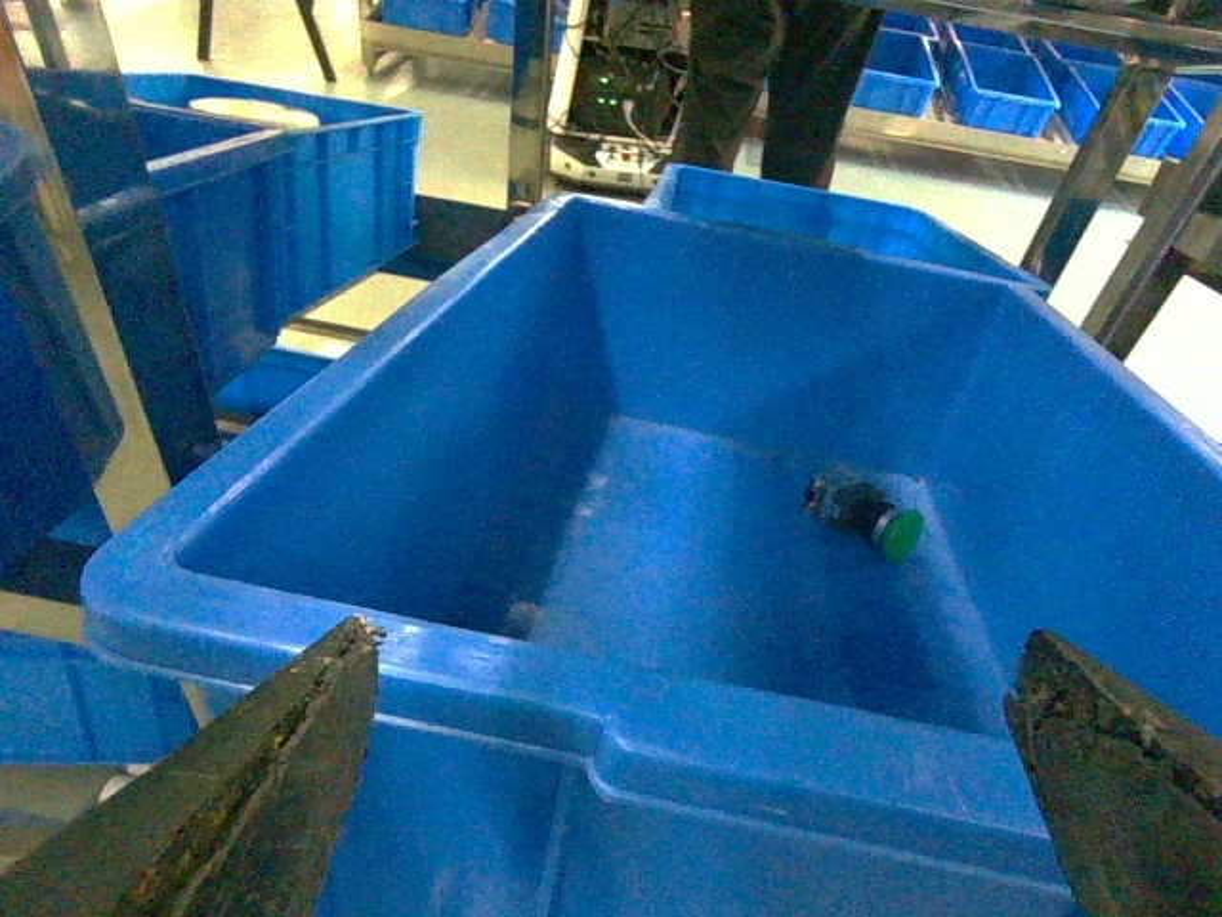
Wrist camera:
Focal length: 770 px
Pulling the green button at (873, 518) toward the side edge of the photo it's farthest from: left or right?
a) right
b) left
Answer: b) left
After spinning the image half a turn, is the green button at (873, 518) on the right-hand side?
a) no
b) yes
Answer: a) no
